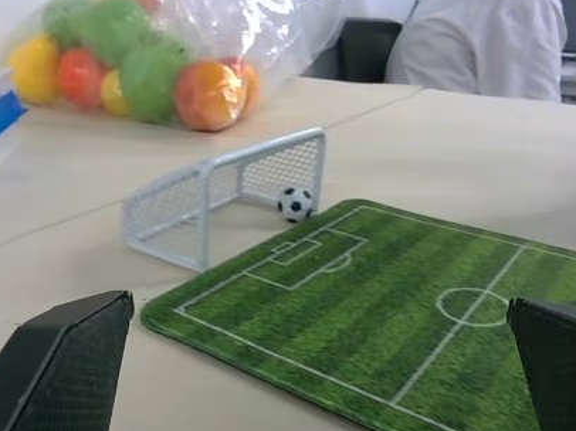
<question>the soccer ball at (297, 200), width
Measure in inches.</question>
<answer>0.8 in</answer>
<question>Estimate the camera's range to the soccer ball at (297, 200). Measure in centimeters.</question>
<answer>33.1 cm</answer>
